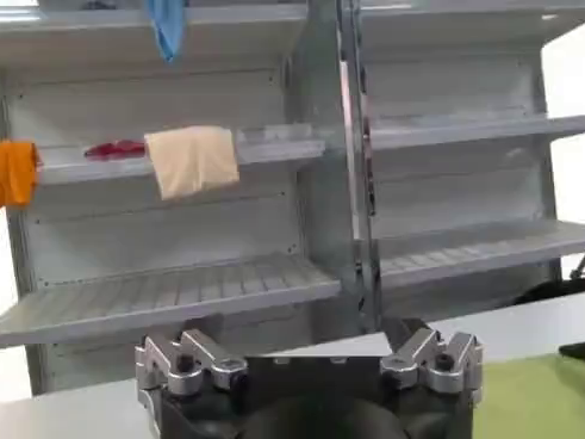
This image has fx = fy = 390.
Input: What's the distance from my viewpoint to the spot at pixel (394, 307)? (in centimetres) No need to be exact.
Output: 140 centimetres
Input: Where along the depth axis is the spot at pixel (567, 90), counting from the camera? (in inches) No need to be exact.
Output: 65 inches
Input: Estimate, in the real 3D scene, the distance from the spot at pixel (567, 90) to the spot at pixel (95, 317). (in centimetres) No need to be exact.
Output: 191 centimetres
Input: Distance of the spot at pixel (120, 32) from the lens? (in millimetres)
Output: 990 millimetres
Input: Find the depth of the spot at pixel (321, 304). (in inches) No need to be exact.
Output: 48 inches
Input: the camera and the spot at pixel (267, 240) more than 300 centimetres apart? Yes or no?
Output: No
